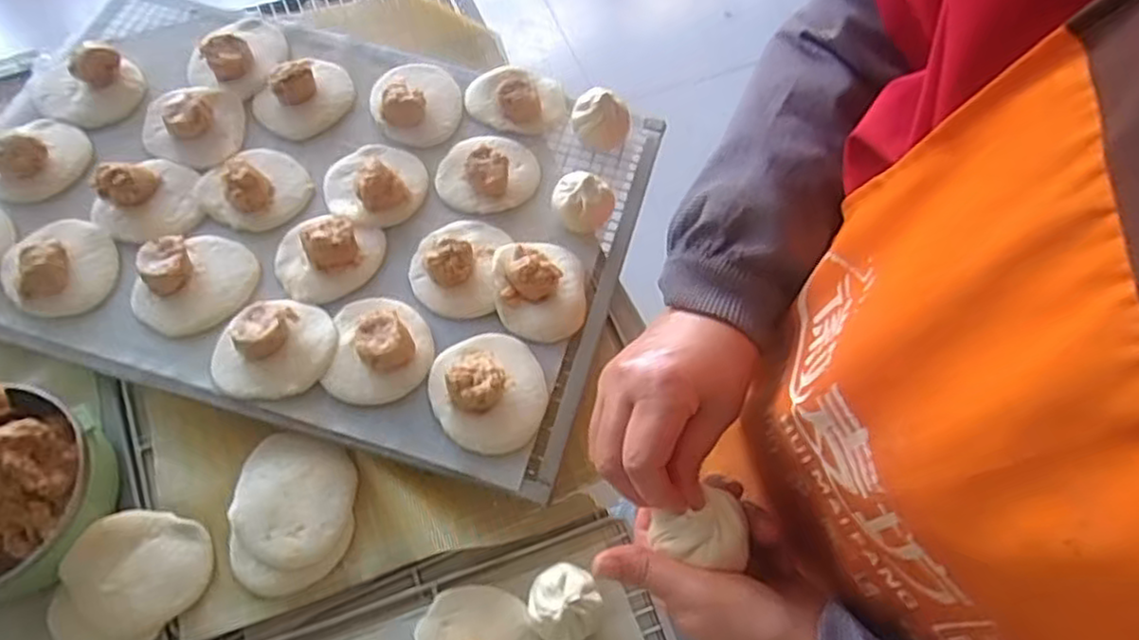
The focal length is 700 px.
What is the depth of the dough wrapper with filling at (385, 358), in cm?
55.1
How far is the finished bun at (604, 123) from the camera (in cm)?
66.0
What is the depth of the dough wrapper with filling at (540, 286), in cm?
58.2
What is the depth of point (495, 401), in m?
0.52
